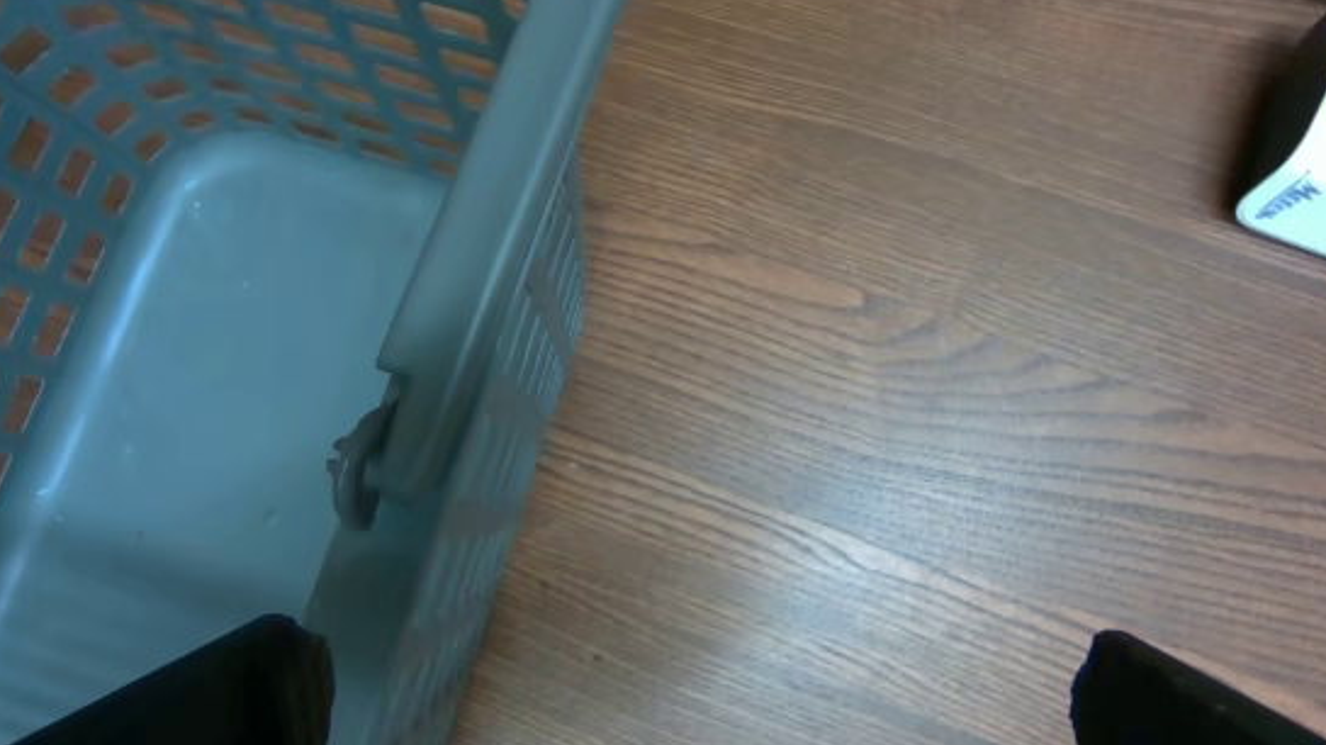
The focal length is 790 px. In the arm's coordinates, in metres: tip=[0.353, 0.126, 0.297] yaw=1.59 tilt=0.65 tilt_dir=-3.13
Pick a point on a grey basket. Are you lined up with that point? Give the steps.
Grey basket: at (244, 142)
Where the gripper would land, going straight down: (684, 576)
Gap right in the picture ~ -0.229 m
Gap up in the picture ~ 0.214 m
Picture right, in the arm's axes = (cos(yaw), sin(yaw)) = (cos(1.59), sin(1.59)) = (-0.019, 1.000)
Picture up, in the arm's axes = (-sin(yaw), cos(yaw)) = (-1.000, -0.019)
Move = gap right * picture right + gap up * picture up = -0.229 * (-0.019, 1.000) + 0.214 * (-1.000, -0.019) = (-0.210, -0.233) m
Target = tip + move = (0.353, 0.126) + (-0.210, -0.233) = (0.143, -0.107) m
Distance to move = sqrt((-0.210)**2 + (-0.233)**2) = 0.314 m
Lined up (within 0.02 m)? 0.314 >= 0.02, so no
